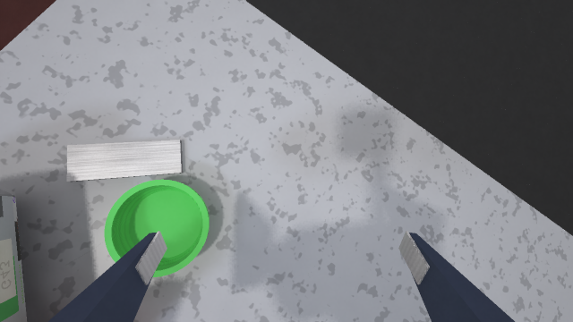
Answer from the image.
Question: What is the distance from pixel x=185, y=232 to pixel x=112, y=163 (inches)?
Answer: approximately 3 in

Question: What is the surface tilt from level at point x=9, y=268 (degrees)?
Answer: approximately 78°

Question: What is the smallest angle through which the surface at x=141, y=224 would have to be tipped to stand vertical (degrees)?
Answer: approximately 90°

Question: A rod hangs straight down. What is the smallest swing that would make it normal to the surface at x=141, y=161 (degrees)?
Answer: approximately 0°

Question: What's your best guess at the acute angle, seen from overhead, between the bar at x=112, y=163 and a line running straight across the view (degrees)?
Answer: approximately 6°

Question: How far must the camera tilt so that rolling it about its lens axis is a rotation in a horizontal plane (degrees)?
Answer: approximately 14°

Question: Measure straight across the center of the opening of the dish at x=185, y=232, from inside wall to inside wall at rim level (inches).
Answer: approximately 2 in

